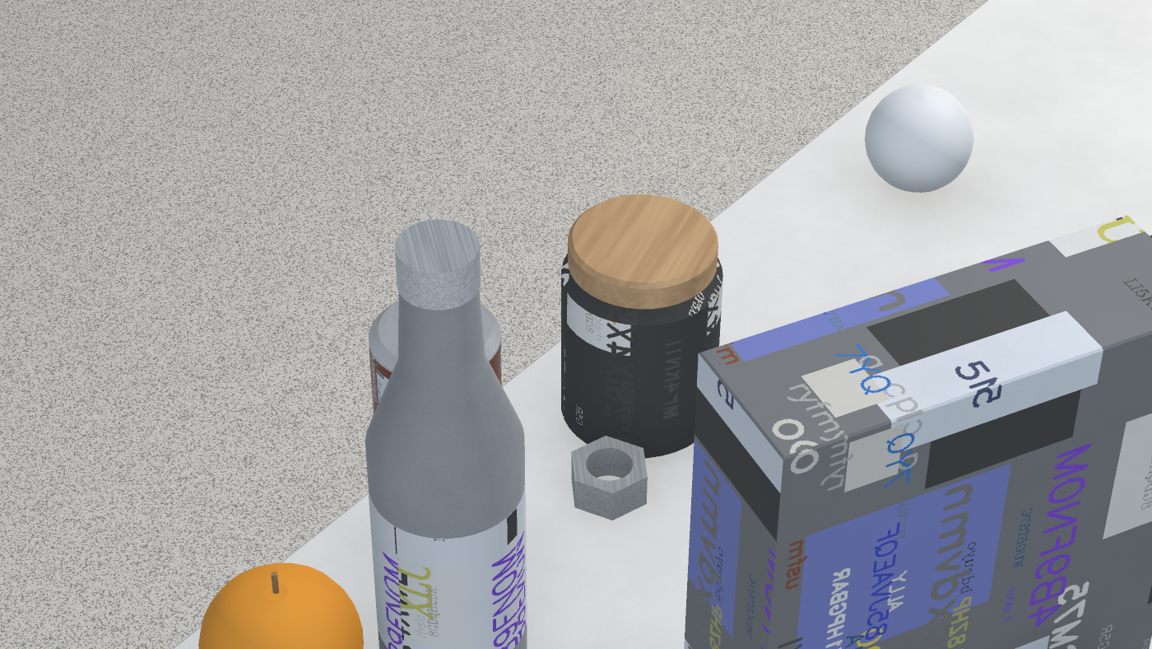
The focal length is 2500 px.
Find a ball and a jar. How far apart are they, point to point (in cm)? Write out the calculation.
Ball: at (919, 138), depth ≈ 124.7 cm
Jar: at (638, 320), depth ≈ 107.4 cm
Offset across the image ≈ 17.1 cm
Depth offset = 124.7 − 107.4 = 17.3 cm
Straight-line distance = √(offset across the image² + depth offset²) = √(17.1² + 17.3²) = 24.3 cm
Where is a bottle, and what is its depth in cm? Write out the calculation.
Location: (446, 463)
Edges: (366, 435), (523, 433)
Apparent span = √((523 − 366)² + (435 − 433)²) = 157 px
Actual span ≈ 5.9 cm
Depth = focal length × actual span / apparent span = 2500 × 5.9 / 157 = 93.9 cm
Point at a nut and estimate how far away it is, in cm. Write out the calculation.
Location: (609, 492)
Edges: (609, 436), (609, 519)
Apparent span = 519 − 436 = 83 px
Actual span ≈ 3.9 cm
Depth = focal length × actual span / apparent span = 2500 × 3.9 / 83 = 117.5 cm
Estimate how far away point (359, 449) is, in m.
2.018
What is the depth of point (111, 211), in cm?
225.3
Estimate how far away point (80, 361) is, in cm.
209.8
